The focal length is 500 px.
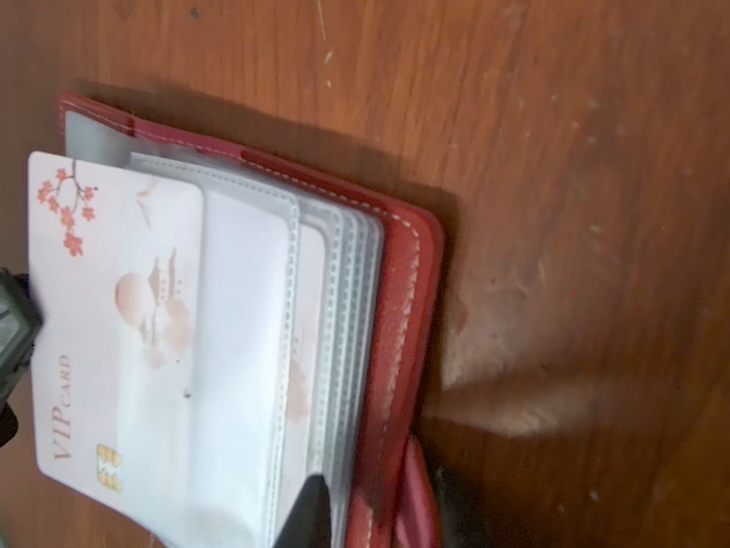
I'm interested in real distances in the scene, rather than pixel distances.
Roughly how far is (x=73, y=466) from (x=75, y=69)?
12.5 centimetres

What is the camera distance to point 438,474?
3.82 inches

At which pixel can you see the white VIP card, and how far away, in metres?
(113,322), 0.126 metres

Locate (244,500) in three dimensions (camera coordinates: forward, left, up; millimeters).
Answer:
(112, 25, -44)

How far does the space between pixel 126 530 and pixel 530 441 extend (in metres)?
0.181

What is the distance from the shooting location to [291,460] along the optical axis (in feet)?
0.336

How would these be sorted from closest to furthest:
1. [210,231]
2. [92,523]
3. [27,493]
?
[210,231] → [92,523] → [27,493]

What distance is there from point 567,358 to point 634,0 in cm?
5.1

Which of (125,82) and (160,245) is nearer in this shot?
(160,245)

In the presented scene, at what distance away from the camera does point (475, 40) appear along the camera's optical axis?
80mm

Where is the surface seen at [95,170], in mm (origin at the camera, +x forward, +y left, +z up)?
(118, 63, 23)

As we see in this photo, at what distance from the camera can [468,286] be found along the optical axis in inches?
3.54

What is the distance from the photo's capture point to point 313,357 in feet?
0.308

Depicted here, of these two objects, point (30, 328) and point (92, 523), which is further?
point (92, 523)

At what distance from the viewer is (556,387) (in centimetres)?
8.3

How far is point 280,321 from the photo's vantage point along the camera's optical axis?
9.6 cm

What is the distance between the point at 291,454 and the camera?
0.334 ft

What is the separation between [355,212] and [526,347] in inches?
1.42
